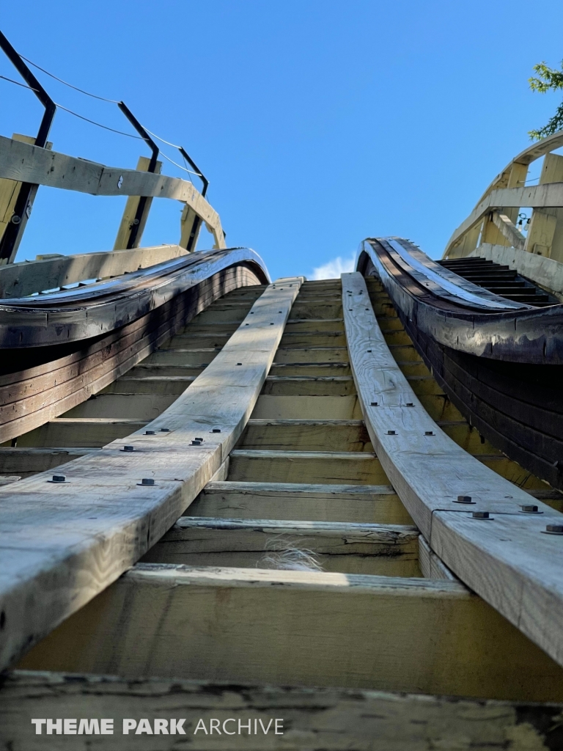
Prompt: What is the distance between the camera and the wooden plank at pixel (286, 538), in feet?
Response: 5.1 feet

